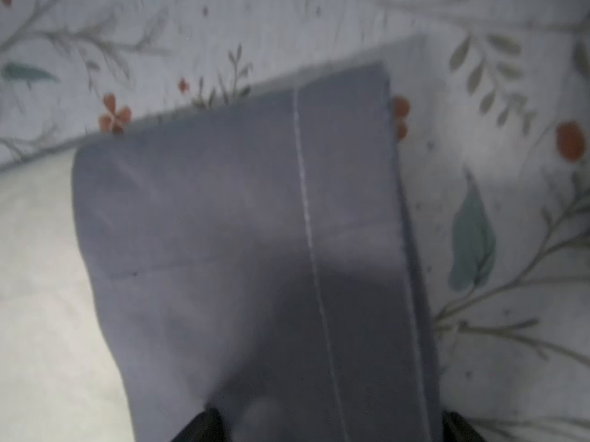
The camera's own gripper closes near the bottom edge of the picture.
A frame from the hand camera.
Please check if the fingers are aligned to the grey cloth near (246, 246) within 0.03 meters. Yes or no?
No.
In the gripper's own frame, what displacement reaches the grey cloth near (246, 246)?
Left 0.024 meters; up 0.053 meters; forward 0.013 meters.
